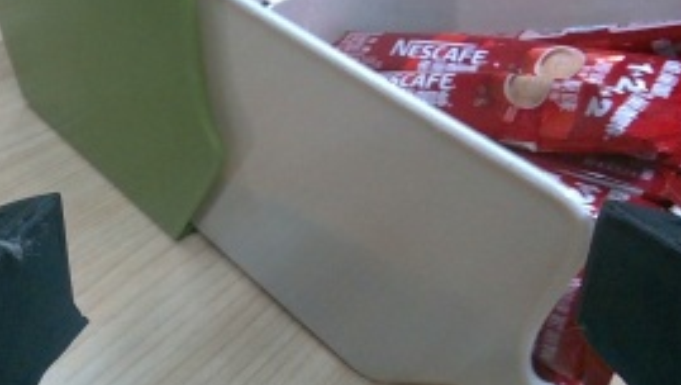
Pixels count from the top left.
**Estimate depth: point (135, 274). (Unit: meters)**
0.20 meters

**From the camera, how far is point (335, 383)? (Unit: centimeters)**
19 centimeters

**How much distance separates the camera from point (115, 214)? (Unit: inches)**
9 inches

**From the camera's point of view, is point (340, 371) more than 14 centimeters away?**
Yes

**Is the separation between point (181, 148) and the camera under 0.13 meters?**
No

